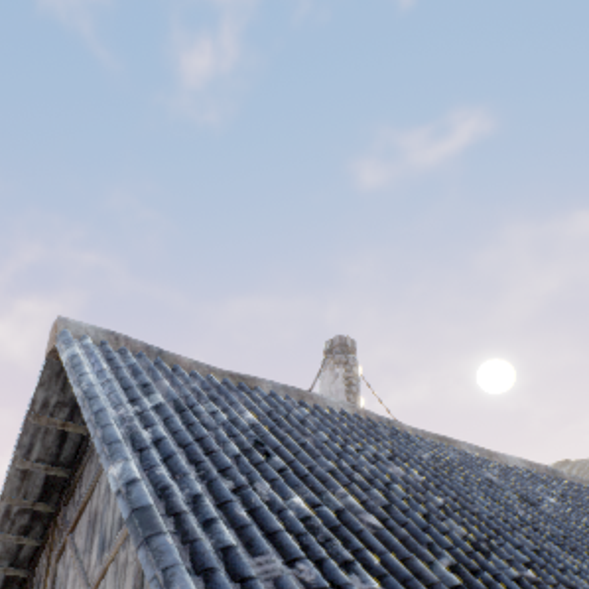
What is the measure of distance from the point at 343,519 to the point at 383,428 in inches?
126

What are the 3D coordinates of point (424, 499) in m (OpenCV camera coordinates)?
(1.00, 1.63, 4.92)

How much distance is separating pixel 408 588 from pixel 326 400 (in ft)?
12.4

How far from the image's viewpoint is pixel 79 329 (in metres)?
5.58

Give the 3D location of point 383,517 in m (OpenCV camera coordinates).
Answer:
(0.58, 1.50, 4.12)

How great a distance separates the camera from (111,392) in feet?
14.1

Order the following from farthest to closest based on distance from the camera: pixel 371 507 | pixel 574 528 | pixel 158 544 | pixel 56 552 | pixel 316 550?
pixel 574 528, pixel 56 552, pixel 371 507, pixel 316 550, pixel 158 544

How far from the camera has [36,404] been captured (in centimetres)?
566

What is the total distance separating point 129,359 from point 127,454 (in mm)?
2251

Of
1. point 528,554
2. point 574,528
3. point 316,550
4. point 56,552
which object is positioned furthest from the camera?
point 574,528

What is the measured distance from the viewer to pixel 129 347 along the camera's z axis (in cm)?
580

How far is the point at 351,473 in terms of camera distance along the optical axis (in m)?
4.81

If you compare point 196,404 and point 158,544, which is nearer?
point 158,544

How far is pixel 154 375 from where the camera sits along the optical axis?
528cm

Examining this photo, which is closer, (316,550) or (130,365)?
(316,550)

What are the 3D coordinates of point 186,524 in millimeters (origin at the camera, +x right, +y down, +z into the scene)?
(-500, 1084, 2760)

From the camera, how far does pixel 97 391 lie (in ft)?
13.5

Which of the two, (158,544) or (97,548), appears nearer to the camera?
(158,544)

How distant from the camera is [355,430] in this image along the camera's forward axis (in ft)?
21.1

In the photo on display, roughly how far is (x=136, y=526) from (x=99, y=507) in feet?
9.14

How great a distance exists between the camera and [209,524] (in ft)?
9.59

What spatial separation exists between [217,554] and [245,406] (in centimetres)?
296

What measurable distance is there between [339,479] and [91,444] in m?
2.57
